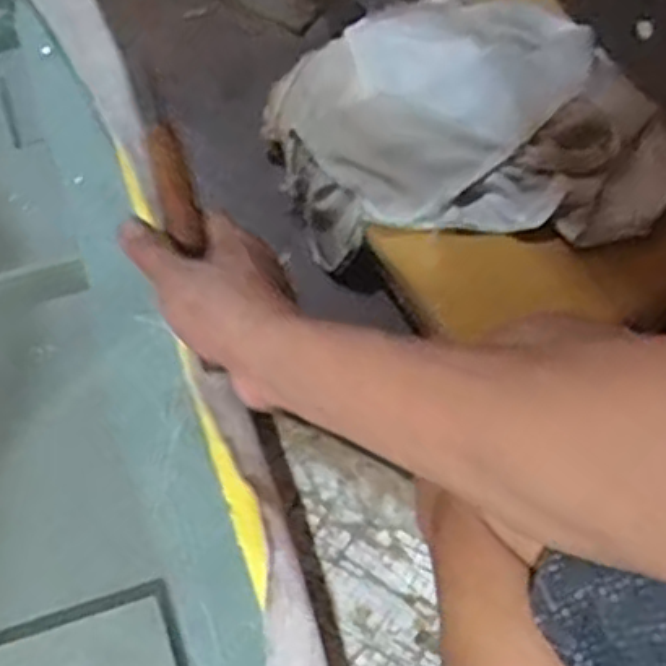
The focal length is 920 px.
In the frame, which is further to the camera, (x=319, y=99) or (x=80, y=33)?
(x=319, y=99)

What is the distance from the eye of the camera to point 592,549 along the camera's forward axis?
0.40 metres

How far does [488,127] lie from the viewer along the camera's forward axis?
4.727 feet

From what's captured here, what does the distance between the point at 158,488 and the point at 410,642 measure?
0.585ft

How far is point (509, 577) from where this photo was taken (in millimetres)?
447

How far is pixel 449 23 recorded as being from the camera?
59.49 inches

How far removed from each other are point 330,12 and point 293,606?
1387 millimetres

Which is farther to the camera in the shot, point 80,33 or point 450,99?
point 450,99

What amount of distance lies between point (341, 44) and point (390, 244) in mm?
361

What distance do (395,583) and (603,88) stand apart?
109.8 centimetres

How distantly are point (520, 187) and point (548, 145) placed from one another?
77 mm

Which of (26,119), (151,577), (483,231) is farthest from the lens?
(483,231)

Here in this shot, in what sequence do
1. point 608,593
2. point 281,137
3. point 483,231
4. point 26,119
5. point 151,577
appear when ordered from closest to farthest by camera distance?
point 608,593
point 151,577
point 26,119
point 483,231
point 281,137

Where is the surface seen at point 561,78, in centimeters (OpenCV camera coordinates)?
(34.4, -38.2, 145.5)

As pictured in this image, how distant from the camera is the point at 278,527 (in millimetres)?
520

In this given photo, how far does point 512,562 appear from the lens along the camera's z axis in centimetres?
44.7

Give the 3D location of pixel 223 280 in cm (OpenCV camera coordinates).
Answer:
(-5.8, -2.7, 48.4)

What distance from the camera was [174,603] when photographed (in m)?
0.52

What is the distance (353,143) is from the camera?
1.44 metres

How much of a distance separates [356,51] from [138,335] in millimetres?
1090

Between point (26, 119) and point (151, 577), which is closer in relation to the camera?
point (151, 577)

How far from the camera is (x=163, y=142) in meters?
0.53

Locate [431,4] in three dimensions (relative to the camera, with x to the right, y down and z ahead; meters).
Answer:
(0.156, -0.526, 1.542)
